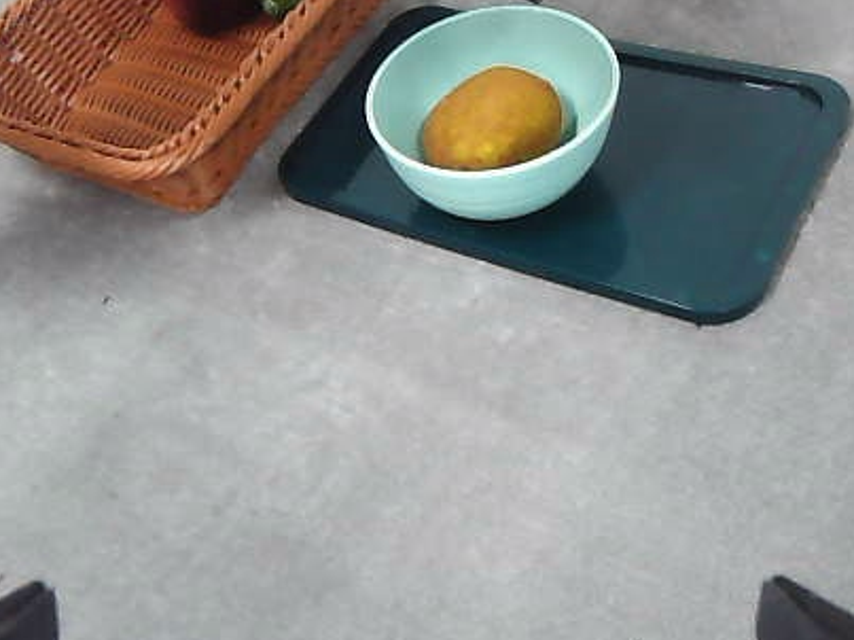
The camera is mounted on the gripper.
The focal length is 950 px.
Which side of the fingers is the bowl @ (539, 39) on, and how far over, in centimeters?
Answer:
right by 6.6
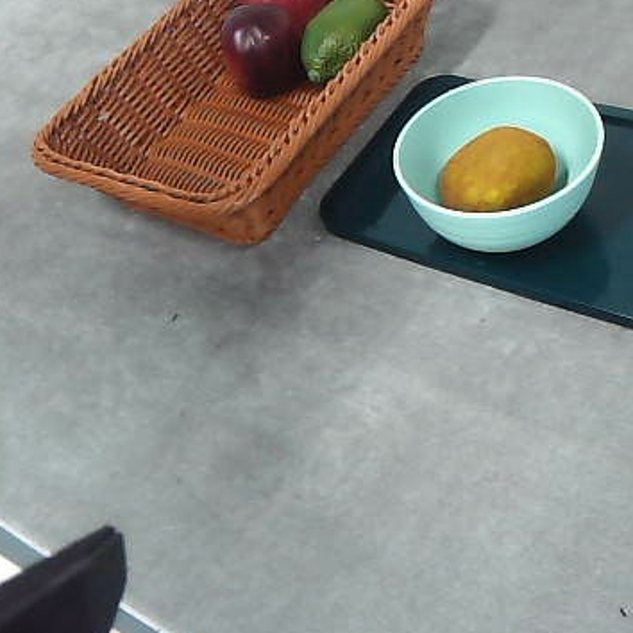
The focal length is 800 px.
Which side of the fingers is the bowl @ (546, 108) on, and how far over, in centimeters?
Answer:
right by 7.6
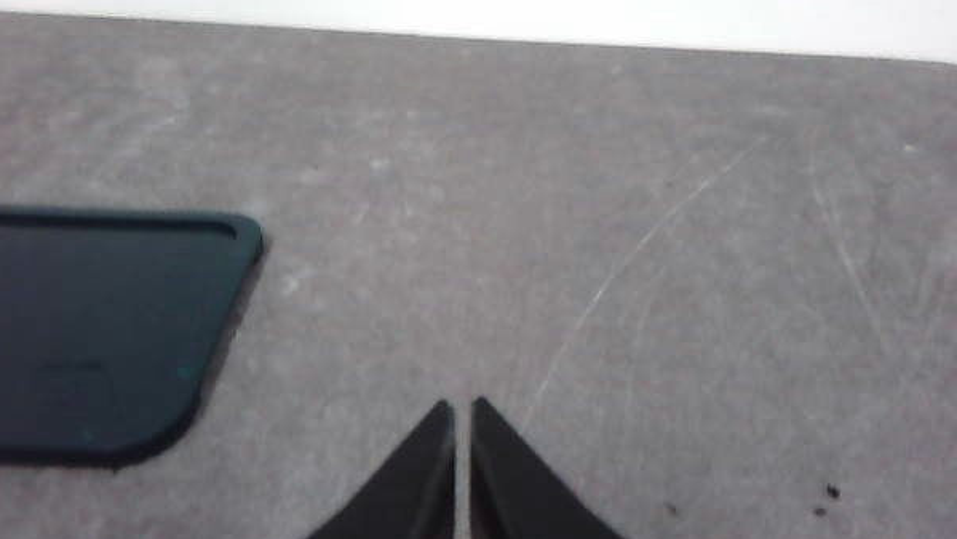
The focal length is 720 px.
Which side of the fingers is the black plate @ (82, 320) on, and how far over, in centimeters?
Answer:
left by 16.3
